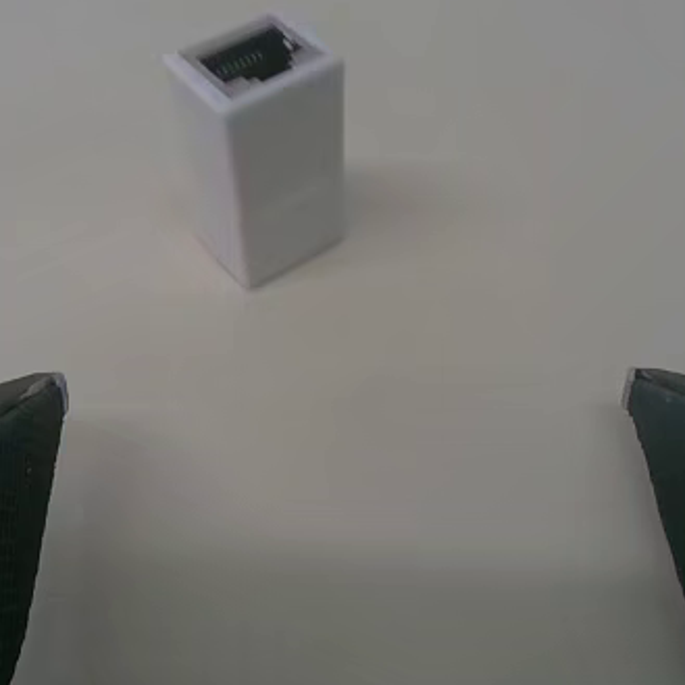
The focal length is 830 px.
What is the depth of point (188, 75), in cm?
10.8
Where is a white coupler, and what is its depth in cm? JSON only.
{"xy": [257, 142], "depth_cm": 10.9}
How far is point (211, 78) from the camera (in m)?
0.108
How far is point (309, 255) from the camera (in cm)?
13.4
